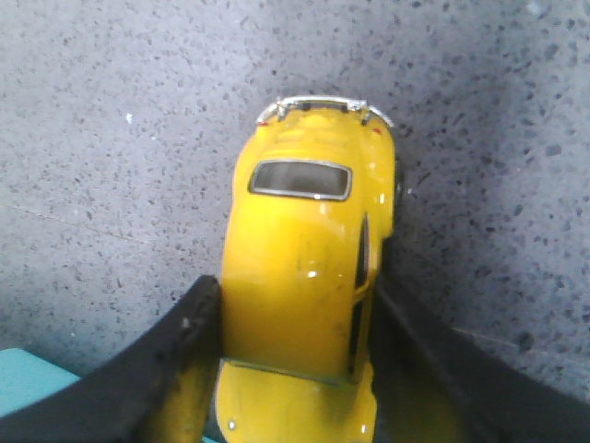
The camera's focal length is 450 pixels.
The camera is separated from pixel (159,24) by 17.8 centimeters.
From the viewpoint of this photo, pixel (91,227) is 20.4 centimeters away.
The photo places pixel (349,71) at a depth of 14.3 centimeters.
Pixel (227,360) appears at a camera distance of 10.7 centimeters.
